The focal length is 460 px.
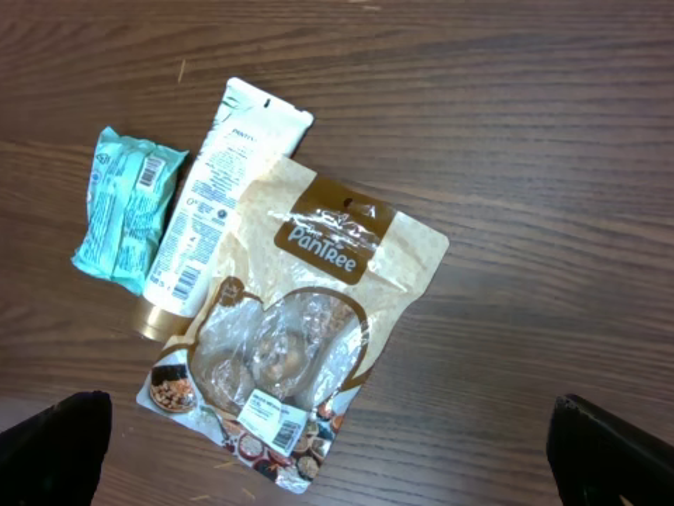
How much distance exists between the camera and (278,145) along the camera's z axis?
359 millimetres

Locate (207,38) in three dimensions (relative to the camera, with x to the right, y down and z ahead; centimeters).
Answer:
(-11.5, -18.9, 39.6)

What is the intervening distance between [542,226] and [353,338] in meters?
0.154

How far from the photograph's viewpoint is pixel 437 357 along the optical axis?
33.5 centimetres

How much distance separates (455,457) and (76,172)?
417 millimetres

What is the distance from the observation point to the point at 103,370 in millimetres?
415

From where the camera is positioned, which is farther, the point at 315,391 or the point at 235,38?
the point at 235,38

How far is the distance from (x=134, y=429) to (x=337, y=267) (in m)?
0.246

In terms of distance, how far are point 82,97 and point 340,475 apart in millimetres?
415

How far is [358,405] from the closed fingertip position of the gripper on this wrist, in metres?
0.268

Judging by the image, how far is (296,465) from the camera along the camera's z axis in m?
0.352

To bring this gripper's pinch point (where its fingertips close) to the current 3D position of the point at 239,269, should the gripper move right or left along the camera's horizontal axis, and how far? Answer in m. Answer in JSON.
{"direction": "left", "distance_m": 0.072}

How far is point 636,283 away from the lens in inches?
11.91

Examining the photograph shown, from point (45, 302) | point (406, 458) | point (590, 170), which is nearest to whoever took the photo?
point (590, 170)

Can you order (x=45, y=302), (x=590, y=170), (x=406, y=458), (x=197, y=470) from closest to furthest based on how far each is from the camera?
(x=590, y=170) → (x=406, y=458) → (x=197, y=470) → (x=45, y=302)

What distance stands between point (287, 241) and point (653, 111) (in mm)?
263

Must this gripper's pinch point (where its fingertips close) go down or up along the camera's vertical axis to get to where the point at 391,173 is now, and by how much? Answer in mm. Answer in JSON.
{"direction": "up", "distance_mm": 95}

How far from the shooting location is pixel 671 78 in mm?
301

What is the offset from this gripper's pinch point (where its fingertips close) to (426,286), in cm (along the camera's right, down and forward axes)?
(6.8, -1.0, 24.3)

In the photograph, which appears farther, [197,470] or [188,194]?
[197,470]

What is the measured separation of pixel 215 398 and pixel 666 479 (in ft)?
1.060

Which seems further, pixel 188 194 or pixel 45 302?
pixel 45 302

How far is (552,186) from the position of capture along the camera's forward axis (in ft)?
1.044

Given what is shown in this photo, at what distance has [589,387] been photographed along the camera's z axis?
308 millimetres

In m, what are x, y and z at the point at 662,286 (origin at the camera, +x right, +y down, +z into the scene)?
(0.211, 0.021, 0.299)

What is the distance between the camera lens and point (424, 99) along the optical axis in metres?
0.344

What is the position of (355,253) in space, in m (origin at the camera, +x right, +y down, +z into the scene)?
(0.014, 0.000, 0.331)
